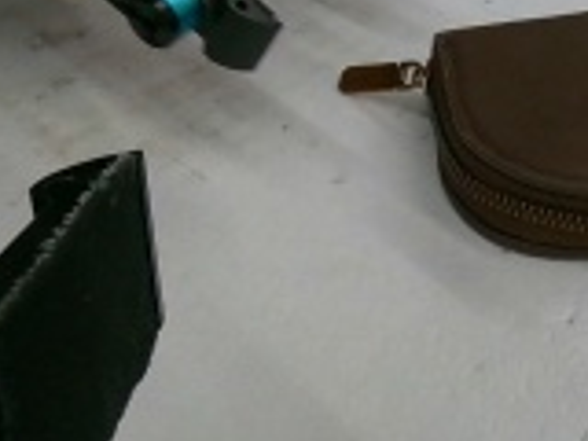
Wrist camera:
which one closer to camera, point <20, 391> or point <479, 233>? Reply in plain English. Answer: Looks like point <20, 391>.
Which one's nearer, point <181, 185> or point <553, 251>? Reply in plain English. Answer: Point <553, 251> sits closer.
Identify the one closer to the camera: point <508, 1> or point <134, 229>. Reply in plain English. Answer: Closer: point <134, 229>
the depth at point <178, 435> (mm)? Reply in plain English. Answer: 179 mm, roughly.
I want to know how far point <178, 435> is from point <508, 1>. (Unit: mm) Reply in plain English. Answer: Roughly 210 mm in a straight line.
